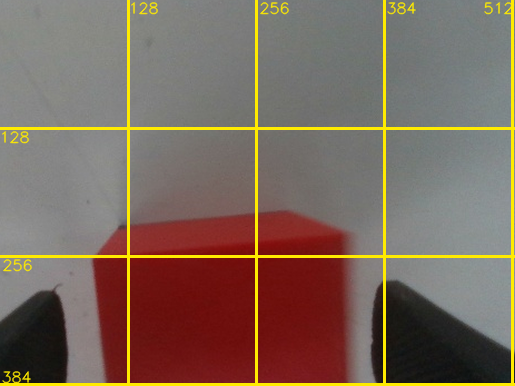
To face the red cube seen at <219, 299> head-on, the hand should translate 0.1 inches to the left and 0.4 inches up.
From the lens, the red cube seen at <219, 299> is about 4.3 inches away.
